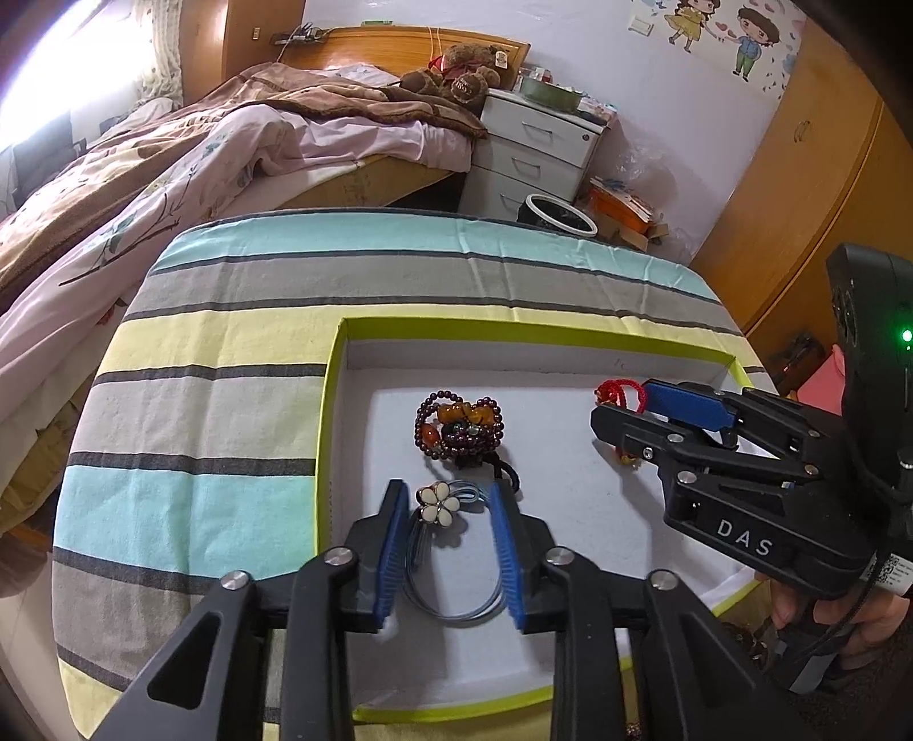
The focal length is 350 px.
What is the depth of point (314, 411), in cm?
14.9
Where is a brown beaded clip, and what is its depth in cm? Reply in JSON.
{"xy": [471, 431], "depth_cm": 13.2}
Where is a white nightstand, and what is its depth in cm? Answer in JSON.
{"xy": [537, 147], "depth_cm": 90.1}
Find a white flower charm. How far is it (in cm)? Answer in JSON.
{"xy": [439, 505], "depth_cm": 12.1}
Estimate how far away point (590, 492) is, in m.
0.152
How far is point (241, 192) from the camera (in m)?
0.455
